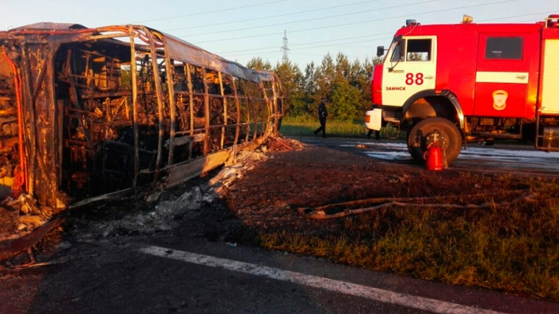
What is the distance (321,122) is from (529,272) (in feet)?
57.7

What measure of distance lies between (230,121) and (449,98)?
17.9 ft

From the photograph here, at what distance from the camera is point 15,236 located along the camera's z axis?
5.64 meters

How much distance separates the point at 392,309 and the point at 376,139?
54.9 feet

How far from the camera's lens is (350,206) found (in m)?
6.92

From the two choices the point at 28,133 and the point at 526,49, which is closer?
the point at 28,133

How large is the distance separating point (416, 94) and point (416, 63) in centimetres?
71

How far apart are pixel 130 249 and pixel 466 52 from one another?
8321mm

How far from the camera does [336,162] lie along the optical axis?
11477 mm

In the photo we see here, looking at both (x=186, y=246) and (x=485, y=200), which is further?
(x=485, y=200)

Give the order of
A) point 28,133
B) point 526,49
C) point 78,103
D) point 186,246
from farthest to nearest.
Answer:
1. point 526,49
2. point 78,103
3. point 28,133
4. point 186,246

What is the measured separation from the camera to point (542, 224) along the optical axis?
5.83 meters

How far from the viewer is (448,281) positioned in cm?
437

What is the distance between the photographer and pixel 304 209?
6.75m

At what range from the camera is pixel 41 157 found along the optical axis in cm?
665

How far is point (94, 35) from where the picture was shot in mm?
6531

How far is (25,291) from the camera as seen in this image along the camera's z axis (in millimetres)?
4230

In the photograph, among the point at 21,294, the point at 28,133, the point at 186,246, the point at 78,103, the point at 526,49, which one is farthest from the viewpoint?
the point at 526,49

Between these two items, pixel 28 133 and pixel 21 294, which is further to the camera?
pixel 28 133

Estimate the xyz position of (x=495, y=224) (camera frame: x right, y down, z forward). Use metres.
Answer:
(2.82, 0.88, 5.91)

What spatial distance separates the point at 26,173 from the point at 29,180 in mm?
116

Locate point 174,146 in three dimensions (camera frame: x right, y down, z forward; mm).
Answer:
(-1714, -166, 7371)

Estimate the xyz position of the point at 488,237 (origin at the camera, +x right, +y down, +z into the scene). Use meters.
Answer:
(2.44, 0.94, 5.29)
